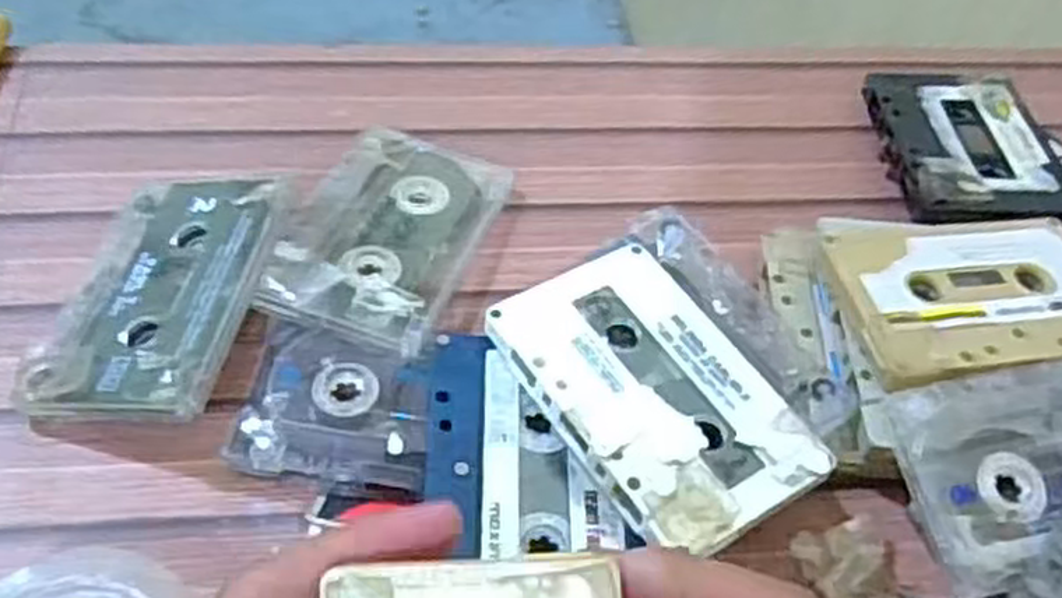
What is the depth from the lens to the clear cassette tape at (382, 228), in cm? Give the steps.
Opposite edges: (427, 141), (321, 327)
Physical size across the view: about 7.7 cm
Size in the image = sqrt((427 - 321)^2 + (327 - 141)^2) = 214 px
Focal length: about 1050 px
Distance = focal length * physical size / size in the image = 1050 * 7.7 / 214 = 37.8 cm
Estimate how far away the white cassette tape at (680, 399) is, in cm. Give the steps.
Opposite edges: (561, 273), (755, 525)
Physical size across the view: about 9.9 cm
Size in the image = sqrt((755 - 561)^2 + (525 - 273)^2) = 318 px
Distance = focal length * physical size / size in the image = 1050 * 9.9 / 318 = 32.7 cm
